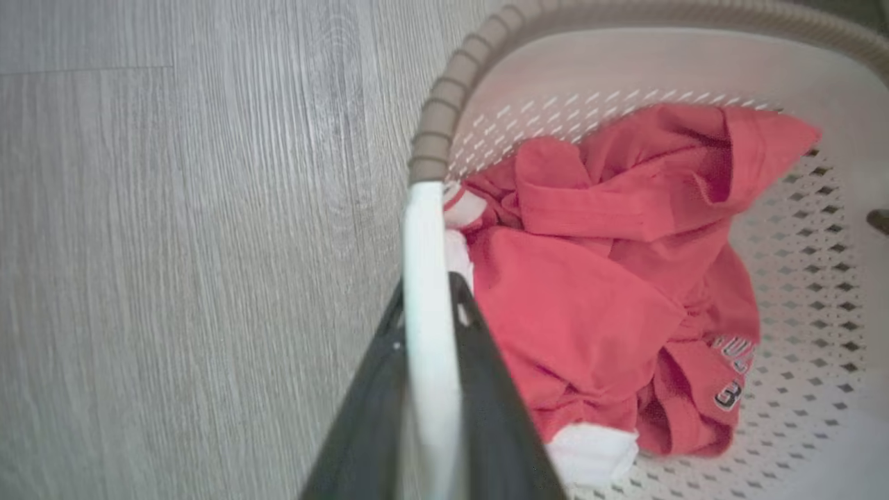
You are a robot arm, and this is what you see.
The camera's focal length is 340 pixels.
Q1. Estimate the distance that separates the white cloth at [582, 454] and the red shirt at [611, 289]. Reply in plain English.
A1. Straight-line distance, the white cloth at [582, 454] to the red shirt at [611, 289]: 97 mm.

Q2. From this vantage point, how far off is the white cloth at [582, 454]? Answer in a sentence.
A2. Measured from the camera, the white cloth at [582, 454] is 190 mm away.

